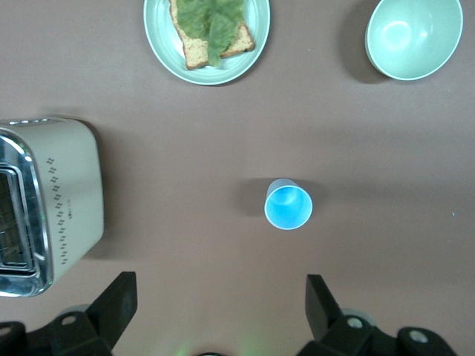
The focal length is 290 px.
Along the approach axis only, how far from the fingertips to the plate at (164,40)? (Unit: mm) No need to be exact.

333 mm

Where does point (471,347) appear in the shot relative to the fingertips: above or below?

Below

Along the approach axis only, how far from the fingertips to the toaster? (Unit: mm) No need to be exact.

239 mm

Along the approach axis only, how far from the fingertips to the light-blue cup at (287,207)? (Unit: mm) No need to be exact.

374 mm

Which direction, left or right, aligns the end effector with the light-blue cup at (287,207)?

Right

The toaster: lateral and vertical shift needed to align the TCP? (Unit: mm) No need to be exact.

Left 255 mm; up 9 mm

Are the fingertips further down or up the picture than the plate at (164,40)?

Down

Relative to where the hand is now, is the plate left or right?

Left

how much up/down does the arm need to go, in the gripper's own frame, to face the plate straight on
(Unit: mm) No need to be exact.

Up 267 mm

